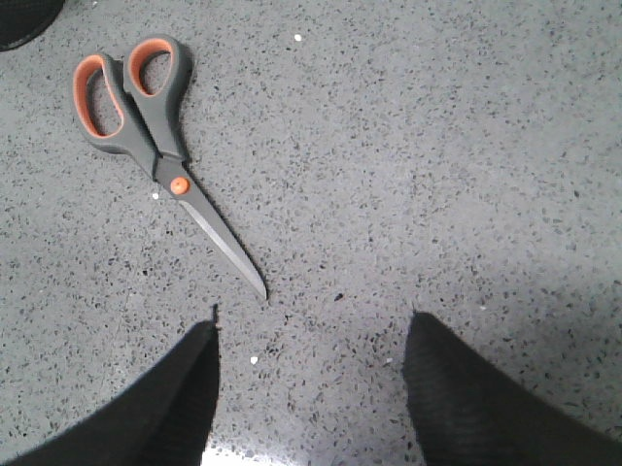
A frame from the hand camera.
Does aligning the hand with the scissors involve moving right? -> No
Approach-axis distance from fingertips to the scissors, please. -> 181 millimeters
